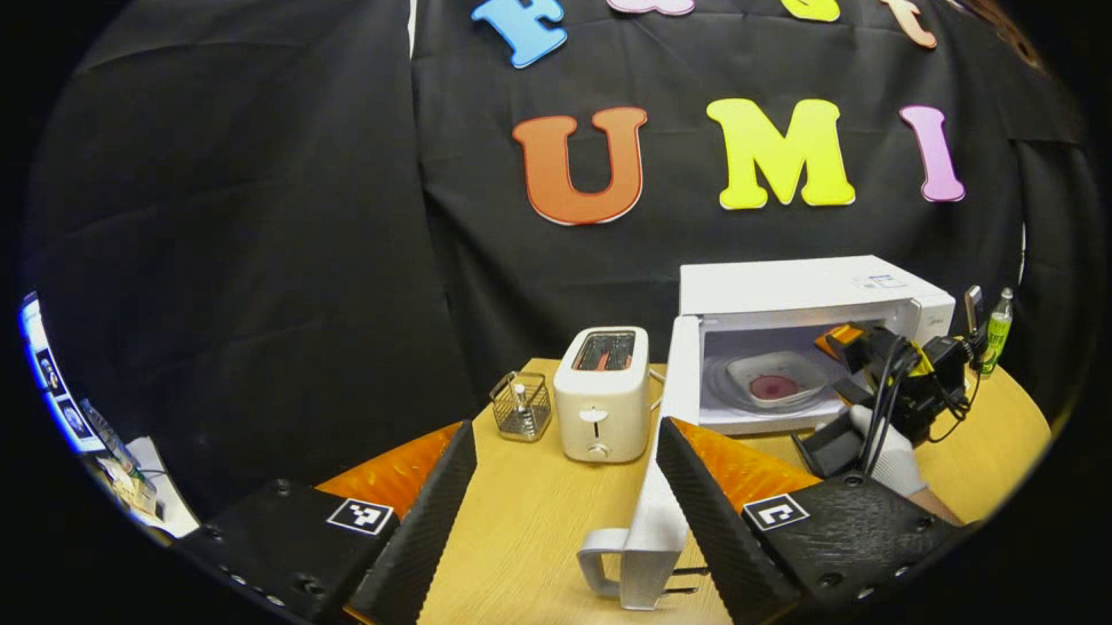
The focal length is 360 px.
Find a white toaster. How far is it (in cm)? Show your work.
Location: (600, 382)
Opposite edges: (553, 395), (646, 393)
Size in pixels = √((646 - 553)² + (395 - 393)²) = 93 px
True size ≈ 11.7 cm
Distance from the camera = focal length · true size / size in pixels = 360 · 11.7 / 93 = 45.3 cm
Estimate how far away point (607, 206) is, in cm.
79.1
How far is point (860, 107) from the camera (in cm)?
60.6
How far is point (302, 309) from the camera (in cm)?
61.2
